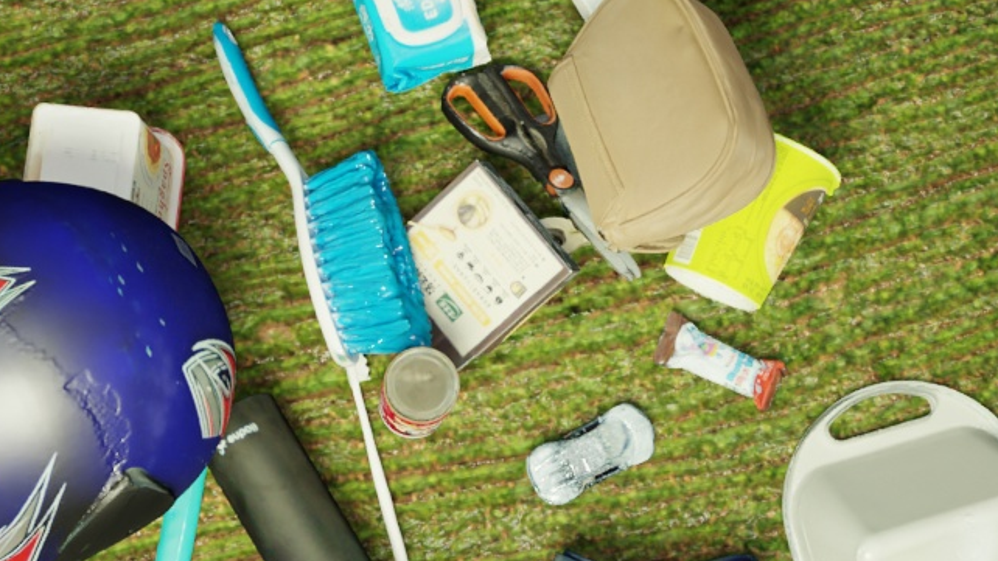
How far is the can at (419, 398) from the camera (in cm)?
103.8
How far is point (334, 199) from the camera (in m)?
1.051
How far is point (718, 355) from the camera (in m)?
1.104
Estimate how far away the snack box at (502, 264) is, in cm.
108.7
